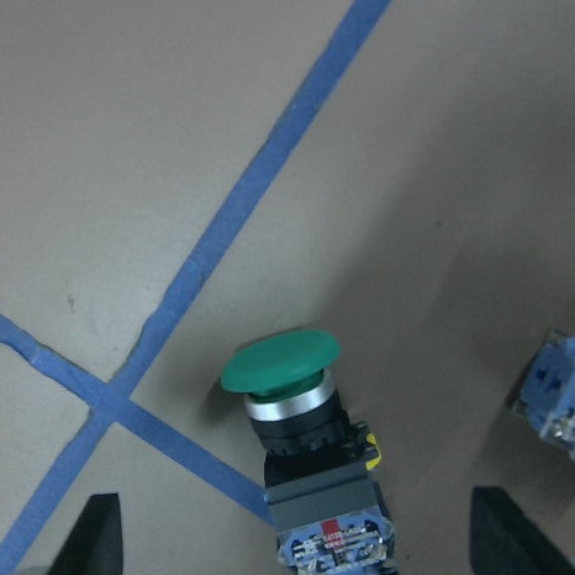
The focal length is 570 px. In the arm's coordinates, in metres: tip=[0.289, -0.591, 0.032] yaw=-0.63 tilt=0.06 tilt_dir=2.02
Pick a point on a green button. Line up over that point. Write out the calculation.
Green button: at (280, 367)
Going straight down, the gripper lands at: (290, 480)
Error right in the picture ≈ -0.002 m
Error up in the picture ≈ 0.037 m
Picture right, in the arm's axes = (cos(yaw), sin(yaw)) = (cos(-0.63), sin(-0.63)) = (0.808, -0.589)
Picture up, in the arm's axes = (-sin(yaw), cos(yaw)) = (0.589, 0.808)
Move = error right × picture right + error up × picture up = -0.002 × (0.808, -0.589) + 0.037 × (0.589, 0.808) = (0.020, 0.031) m
New position = tip + move = (0.289, -0.591) + (0.020, 0.031) = (0.309, -0.560) m
Length of the move = √(0.020² + 0.031²) = 0.037 m
Already lined up (within 0.02 m)? 0.037 ≥ 0.02, so no
